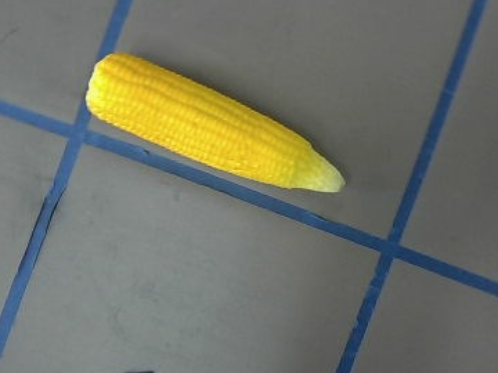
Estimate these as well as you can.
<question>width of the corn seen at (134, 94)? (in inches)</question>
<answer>1.9in.</answer>
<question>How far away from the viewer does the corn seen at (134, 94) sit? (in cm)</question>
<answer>41.7cm.</answer>
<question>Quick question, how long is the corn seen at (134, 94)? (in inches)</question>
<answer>7.2in.</answer>
